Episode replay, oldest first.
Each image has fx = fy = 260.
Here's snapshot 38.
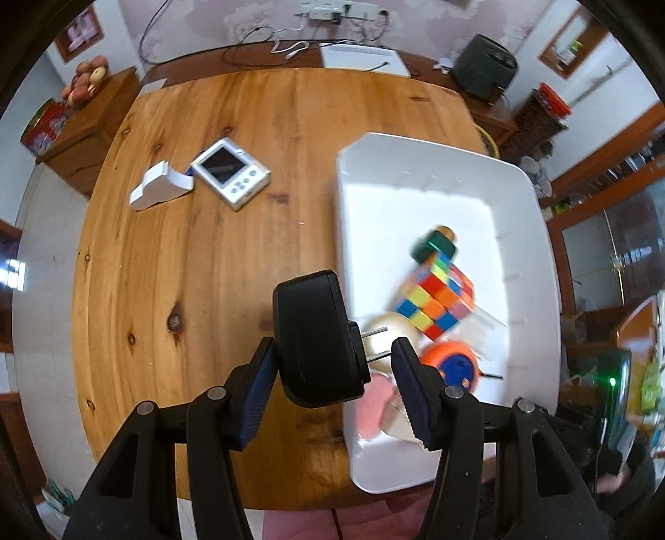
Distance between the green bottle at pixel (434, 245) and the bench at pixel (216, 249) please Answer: Approximately 233 millimetres.
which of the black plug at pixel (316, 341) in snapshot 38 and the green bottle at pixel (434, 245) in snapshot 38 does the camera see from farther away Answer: The green bottle.
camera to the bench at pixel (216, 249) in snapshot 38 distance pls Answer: Approximately 258 millimetres.
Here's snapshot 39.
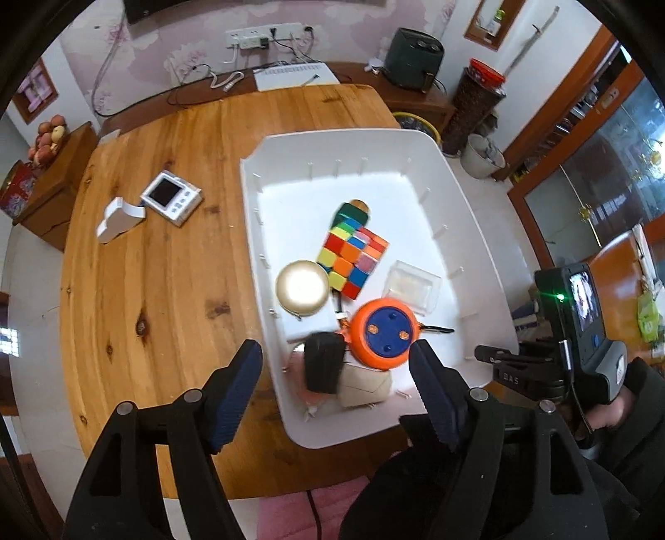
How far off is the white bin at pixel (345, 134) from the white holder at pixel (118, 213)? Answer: Approximately 319 millimetres.
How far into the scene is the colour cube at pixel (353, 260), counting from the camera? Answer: Approximately 242 millimetres.
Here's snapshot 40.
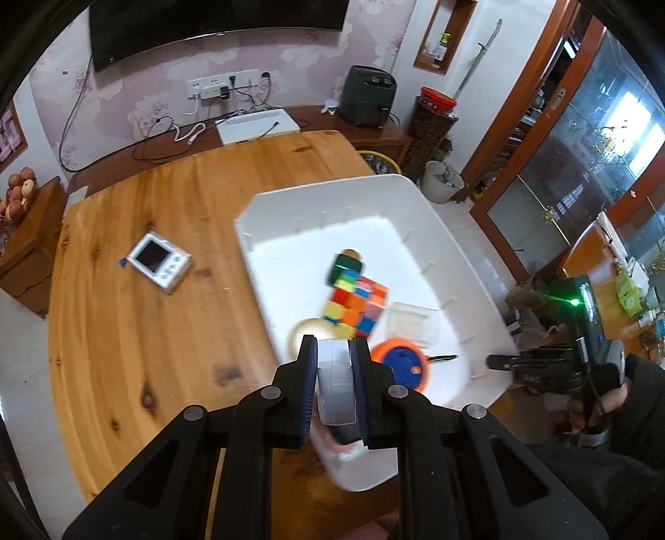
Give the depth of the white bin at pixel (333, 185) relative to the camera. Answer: Approximately 308 millimetres.
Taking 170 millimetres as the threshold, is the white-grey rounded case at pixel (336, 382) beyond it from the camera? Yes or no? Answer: No.
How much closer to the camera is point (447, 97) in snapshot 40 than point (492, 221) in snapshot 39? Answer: 240 millimetres.
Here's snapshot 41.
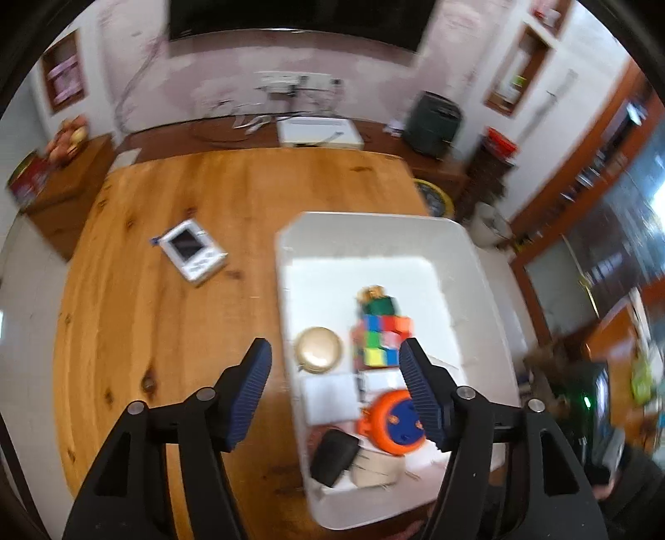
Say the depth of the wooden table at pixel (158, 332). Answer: Approximately 257 millimetres.
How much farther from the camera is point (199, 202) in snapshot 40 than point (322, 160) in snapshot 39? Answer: 50 millimetres.
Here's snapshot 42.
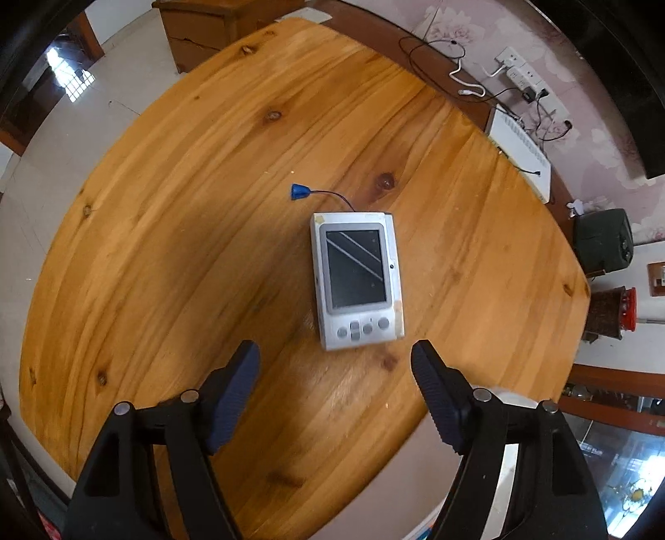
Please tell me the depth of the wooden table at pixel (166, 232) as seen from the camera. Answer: Approximately 161 millimetres.
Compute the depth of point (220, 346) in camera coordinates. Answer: Approximately 164 millimetres.
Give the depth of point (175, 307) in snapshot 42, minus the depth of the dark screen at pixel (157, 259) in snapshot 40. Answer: -117 millimetres.
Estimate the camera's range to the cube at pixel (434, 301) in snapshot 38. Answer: Approximately 212 millimetres.
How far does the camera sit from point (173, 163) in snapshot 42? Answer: Approximately 164 millimetres.
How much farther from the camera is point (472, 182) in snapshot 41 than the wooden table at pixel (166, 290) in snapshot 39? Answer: 909 millimetres.
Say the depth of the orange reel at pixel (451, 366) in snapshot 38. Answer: Approximately 230 millimetres.
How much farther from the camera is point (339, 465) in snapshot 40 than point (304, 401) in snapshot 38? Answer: 105 millimetres.
